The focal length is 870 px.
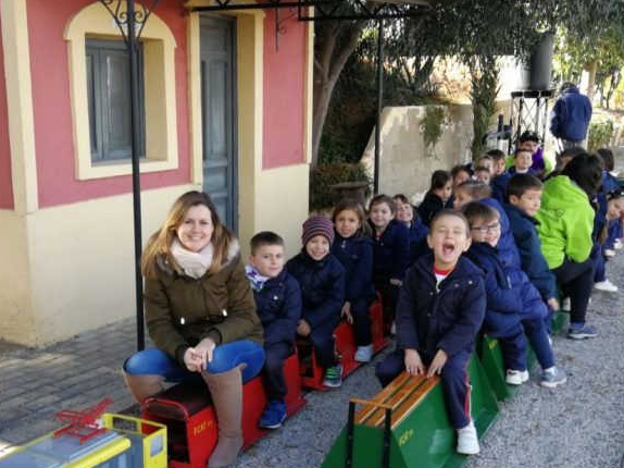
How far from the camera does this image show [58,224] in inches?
317

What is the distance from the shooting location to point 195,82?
981 centimetres

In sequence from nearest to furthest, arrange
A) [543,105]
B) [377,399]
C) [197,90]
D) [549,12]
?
[377,399]
[197,90]
[549,12]
[543,105]

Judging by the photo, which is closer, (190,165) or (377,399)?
(377,399)

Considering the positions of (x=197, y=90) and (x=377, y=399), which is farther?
(x=197, y=90)

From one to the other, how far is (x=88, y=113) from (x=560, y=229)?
184 inches

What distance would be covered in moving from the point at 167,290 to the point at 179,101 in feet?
14.7

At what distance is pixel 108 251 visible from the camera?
8702mm

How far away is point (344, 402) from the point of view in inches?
273

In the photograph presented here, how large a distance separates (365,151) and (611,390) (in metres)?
10.3

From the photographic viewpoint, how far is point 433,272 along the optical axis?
232 inches

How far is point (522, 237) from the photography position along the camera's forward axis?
7.69m

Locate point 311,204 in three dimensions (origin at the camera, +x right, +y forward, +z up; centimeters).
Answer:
(-2, 1559, 52)

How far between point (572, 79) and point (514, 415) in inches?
908

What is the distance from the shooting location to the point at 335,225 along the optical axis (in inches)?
301

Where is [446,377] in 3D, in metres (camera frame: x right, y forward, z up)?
(0.86, 5.63, -0.92)

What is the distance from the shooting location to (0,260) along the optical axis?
7902 millimetres

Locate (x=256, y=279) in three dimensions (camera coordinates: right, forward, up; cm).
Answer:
(-41, 630, -33)

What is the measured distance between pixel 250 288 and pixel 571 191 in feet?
13.3

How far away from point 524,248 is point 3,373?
4602 mm

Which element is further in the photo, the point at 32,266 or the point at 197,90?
the point at 197,90

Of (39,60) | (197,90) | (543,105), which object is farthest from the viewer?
(543,105)

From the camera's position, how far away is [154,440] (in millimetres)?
4908
